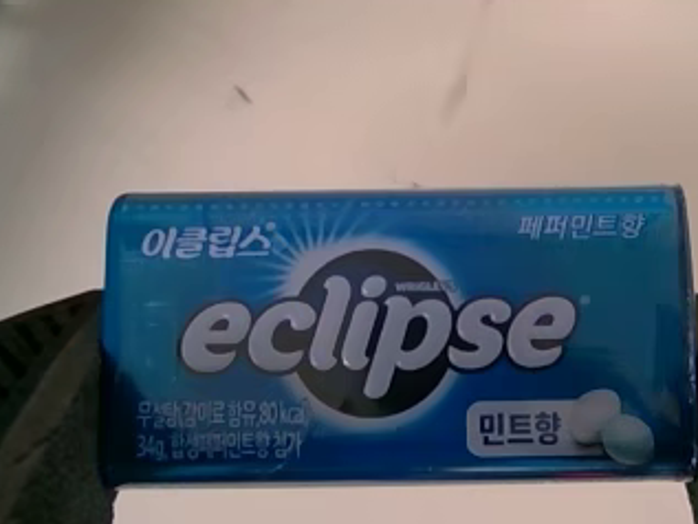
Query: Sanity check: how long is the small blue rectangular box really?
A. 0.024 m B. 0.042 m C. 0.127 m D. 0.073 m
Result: D
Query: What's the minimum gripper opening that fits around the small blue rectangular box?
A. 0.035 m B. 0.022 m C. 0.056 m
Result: A
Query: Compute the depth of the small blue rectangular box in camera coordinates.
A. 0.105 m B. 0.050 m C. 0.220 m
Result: A
